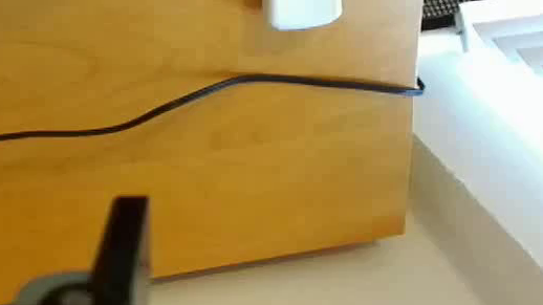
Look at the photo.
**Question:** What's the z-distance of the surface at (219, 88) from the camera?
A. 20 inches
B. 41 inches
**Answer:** A. 20 inches

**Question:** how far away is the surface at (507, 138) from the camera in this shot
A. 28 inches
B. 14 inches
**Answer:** A. 28 inches

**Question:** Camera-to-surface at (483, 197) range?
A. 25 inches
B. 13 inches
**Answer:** A. 25 inches

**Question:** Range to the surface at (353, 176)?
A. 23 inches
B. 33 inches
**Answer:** A. 23 inches

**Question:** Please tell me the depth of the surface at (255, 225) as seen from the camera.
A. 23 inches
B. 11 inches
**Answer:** A. 23 inches

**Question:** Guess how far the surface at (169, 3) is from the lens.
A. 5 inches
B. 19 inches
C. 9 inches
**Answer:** B. 19 inches

